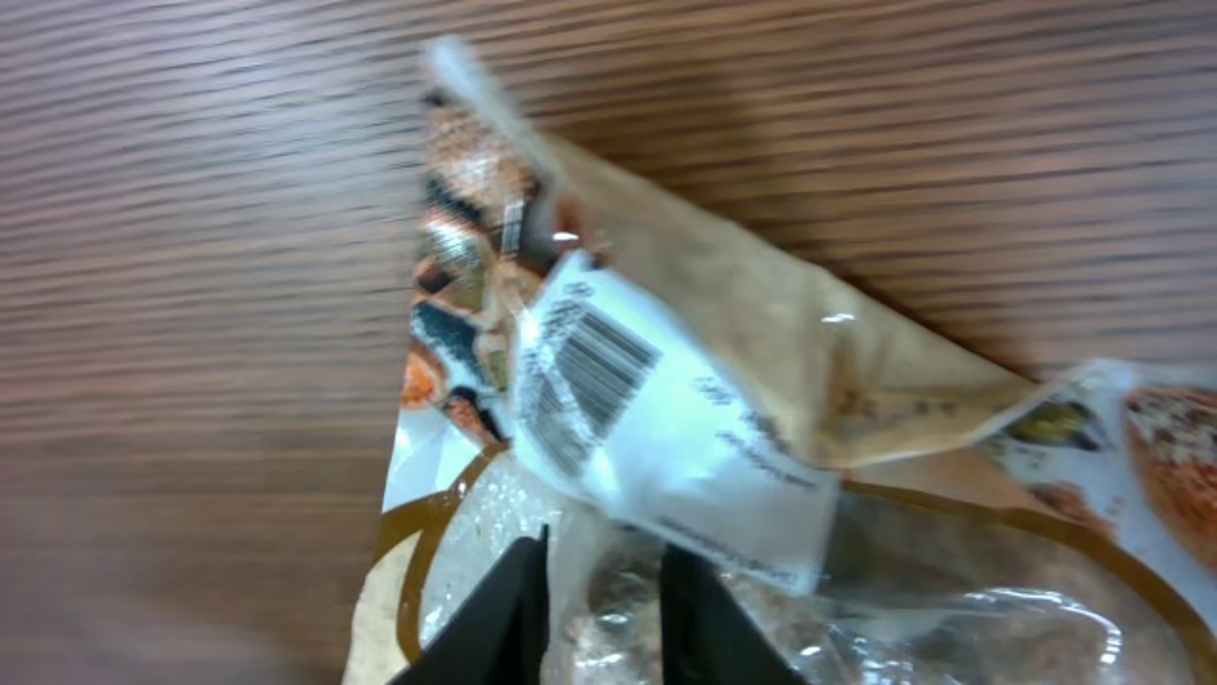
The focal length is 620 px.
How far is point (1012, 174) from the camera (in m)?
0.089
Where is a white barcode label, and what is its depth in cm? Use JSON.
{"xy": [643, 436], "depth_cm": 9.1}
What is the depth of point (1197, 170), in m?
0.085
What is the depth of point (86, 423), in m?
0.137
